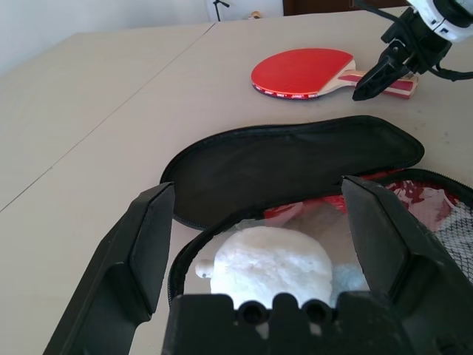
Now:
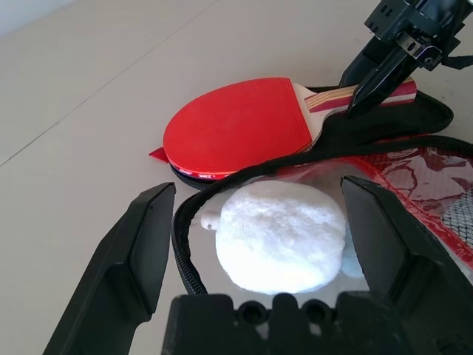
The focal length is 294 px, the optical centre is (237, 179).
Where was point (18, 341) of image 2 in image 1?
out of view
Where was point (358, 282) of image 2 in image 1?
hidden
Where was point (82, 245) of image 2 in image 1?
hidden
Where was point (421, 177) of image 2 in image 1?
hidden
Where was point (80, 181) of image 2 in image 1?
[75, 227]
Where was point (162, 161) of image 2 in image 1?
hidden
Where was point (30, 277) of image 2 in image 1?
[28, 332]
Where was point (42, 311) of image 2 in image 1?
out of view
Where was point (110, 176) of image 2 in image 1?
[105, 220]
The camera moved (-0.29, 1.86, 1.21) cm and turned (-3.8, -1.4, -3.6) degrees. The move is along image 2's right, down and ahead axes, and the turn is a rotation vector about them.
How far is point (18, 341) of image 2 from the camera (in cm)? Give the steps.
In image 1: out of view, so can't triangulate
Estimated depth ≈ 20.9 cm
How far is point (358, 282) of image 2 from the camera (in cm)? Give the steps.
In image 1: hidden, so can't triangulate
Estimated depth ≈ 20.3 cm
